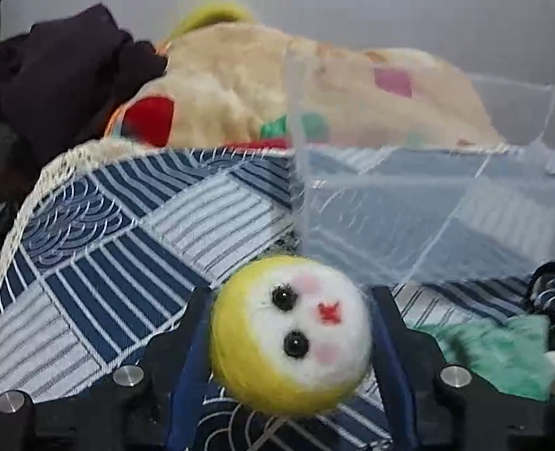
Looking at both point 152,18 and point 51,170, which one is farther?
point 152,18

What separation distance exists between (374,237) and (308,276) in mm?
92

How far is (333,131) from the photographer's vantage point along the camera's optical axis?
1.066 ft

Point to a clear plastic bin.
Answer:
[428,191]

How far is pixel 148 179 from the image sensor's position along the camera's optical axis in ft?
0.942

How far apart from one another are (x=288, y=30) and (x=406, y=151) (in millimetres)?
1283

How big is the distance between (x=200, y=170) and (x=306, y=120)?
0.092 m

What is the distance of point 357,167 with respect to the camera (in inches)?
12.15

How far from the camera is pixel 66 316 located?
19.3 centimetres

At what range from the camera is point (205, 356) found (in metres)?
0.101

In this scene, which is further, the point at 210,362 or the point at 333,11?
the point at 333,11

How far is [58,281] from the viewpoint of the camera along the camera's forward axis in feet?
0.686

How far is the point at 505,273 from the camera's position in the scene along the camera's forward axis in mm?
221

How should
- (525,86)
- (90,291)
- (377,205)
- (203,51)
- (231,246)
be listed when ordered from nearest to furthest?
(377,205)
(90,291)
(231,246)
(525,86)
(203,51)

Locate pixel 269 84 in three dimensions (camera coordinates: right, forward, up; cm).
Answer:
(-1.5, 67.1, 23.8)

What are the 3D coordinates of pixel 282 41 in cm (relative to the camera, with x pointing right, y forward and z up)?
(0.7, 73.8, 35.4)

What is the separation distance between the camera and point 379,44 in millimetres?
1487

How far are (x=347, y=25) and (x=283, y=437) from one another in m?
1.554
